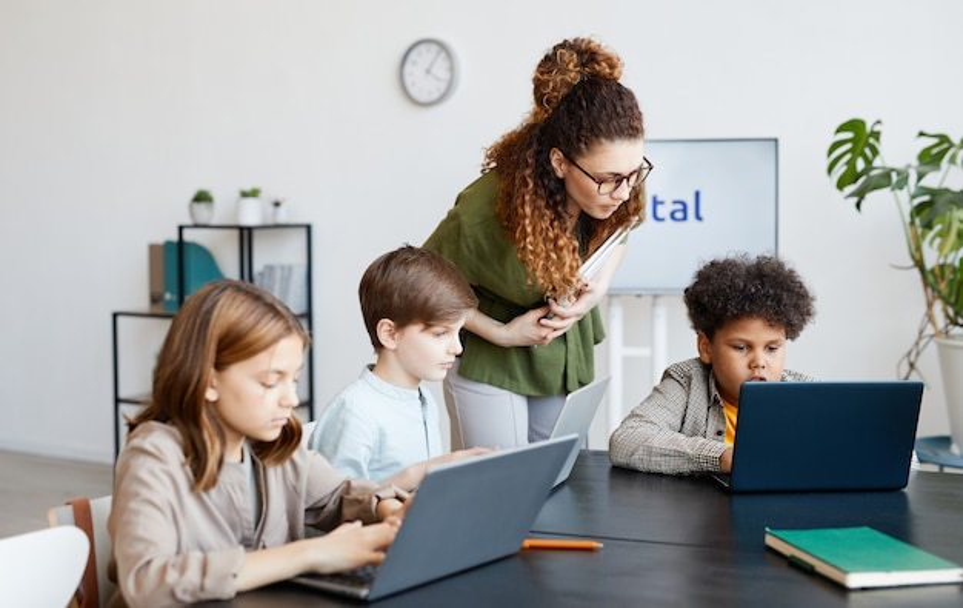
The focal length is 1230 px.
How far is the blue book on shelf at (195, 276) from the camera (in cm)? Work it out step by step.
Edges: (173, 240), (173, 311)
Actual size across the line of sight ≈ 30.6 cm
Apparent size = 311 - 240 = 71 px
Distance from the camera = focal length × actual size / apparent size = 1230 × 30.6 / 71 = 530.1 cm
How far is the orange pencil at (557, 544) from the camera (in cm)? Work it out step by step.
Edges: (522, 543), (602, 545)
Actual size across the line of sight ≈ 11.1 cm
Apparent size = √((602 - 522)² + (545 - 543)²) = 80 px
Distance from the camera = focal length × actual size / apparent size = 1230 × 11.1 / 80 = 170.7 cm
